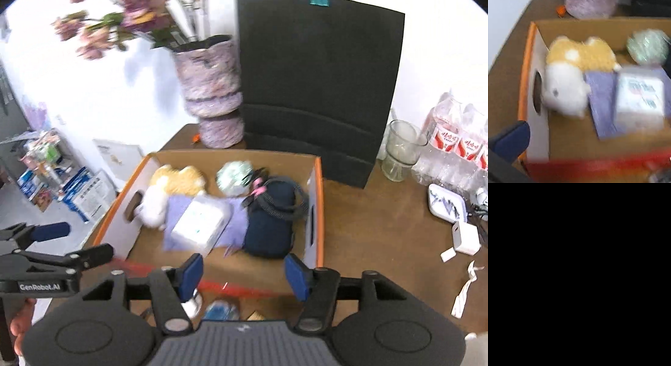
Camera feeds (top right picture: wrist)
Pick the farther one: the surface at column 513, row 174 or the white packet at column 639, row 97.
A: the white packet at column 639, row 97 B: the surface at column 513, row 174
A
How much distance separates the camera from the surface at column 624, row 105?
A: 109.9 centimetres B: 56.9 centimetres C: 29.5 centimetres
C
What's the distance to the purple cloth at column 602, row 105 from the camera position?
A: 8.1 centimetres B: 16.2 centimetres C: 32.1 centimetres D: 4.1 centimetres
C
